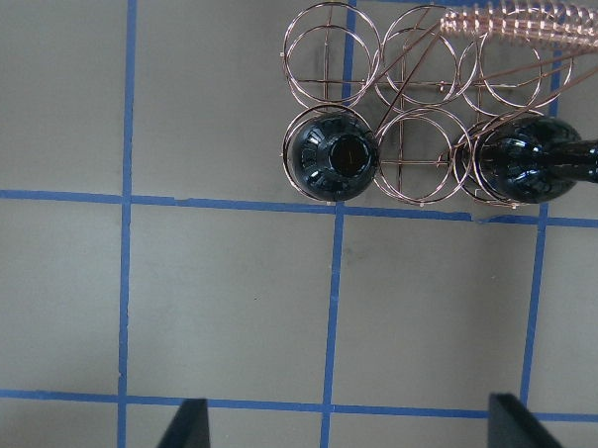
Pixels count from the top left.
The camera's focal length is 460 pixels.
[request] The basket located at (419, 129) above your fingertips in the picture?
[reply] yes
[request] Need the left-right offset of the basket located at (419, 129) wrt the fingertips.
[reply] 10.8 cm to the right
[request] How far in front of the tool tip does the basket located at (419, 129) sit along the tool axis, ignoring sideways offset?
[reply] about 36.8 cm
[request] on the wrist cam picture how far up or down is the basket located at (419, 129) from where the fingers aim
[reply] 14.7 cm up
